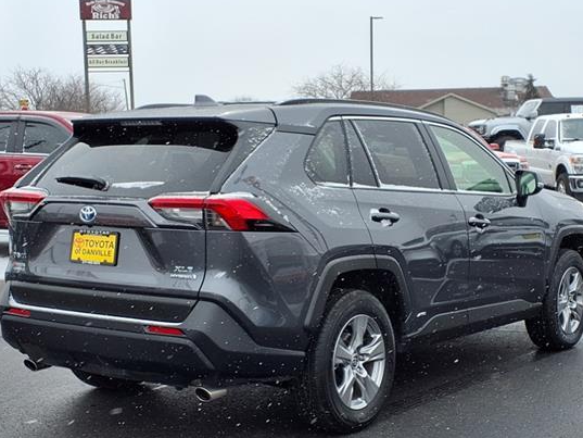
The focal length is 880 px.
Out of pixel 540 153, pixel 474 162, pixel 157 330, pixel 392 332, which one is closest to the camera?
pixel 157 330

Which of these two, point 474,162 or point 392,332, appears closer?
point 392,332

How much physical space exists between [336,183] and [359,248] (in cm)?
37

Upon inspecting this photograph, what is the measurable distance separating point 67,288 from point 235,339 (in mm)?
919

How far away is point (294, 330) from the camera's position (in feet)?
13.9

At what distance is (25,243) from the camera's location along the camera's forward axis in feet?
15.1

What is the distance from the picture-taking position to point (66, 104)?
43.4 m

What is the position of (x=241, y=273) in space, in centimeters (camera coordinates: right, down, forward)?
(-23, 25, 407)

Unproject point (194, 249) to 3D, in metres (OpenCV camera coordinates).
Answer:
(-0.45, 0.14, 4.07)

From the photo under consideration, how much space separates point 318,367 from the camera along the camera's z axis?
435 cm

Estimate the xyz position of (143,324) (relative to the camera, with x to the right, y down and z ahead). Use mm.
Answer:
(-692, 493, 4098)

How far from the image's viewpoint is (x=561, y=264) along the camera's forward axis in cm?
631

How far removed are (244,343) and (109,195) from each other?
1007 mm

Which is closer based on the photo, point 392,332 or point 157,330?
point 157,330

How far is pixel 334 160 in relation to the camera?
4708mm

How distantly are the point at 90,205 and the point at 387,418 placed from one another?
2025 mm

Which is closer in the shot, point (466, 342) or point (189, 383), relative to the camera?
point (189, 383)

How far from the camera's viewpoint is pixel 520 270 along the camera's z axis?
19.2ft

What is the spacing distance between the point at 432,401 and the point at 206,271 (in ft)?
6.22

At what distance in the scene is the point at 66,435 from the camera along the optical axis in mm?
4764

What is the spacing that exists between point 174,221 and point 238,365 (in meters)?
0.74

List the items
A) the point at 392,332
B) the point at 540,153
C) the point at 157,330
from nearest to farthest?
1. the point at 157,330
2. the point at 392,332
3. the point at 540,153

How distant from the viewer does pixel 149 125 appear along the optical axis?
4562 millimetres
